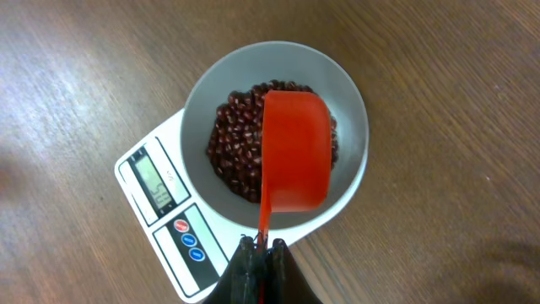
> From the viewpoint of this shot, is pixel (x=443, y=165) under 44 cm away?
Yep
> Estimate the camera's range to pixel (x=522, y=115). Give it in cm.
Approx. 22.6 cm
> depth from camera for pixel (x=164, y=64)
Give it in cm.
Approx. 28.9 cm
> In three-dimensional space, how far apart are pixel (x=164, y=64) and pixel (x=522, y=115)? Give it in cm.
Approx. 33.4 cm
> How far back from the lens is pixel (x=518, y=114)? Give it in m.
Approx. 0.227 m
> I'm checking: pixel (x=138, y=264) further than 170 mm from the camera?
Yep
